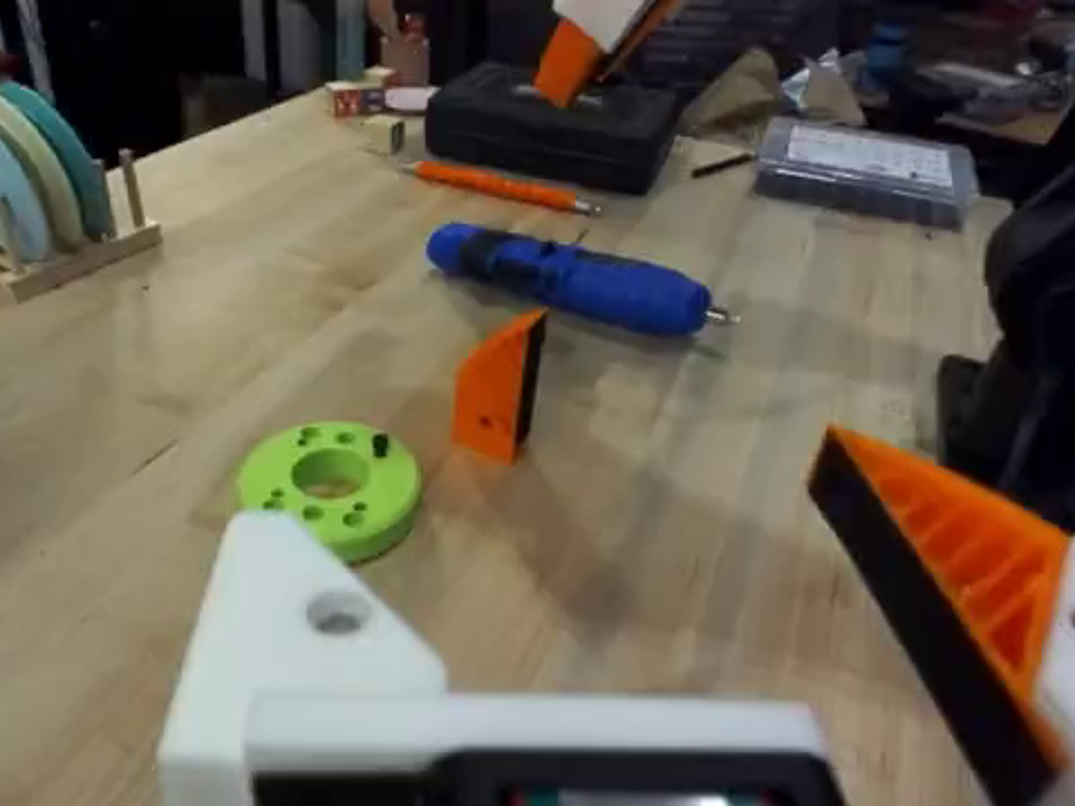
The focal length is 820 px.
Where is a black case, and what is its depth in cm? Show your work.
Location: (596, 144)
Endpoints: (428, 106), (669, 146)
Span in pixels = sqrt((669 - 428)^2 + (146 - 106)^2) = 244 px
Real span: about 23.7 cm
Depth = focal length * real span / span in pixels = 820 * 23.7 / 244 = 79.6 cm
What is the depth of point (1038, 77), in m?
1.371
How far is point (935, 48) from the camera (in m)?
1.546
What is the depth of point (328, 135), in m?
0.877
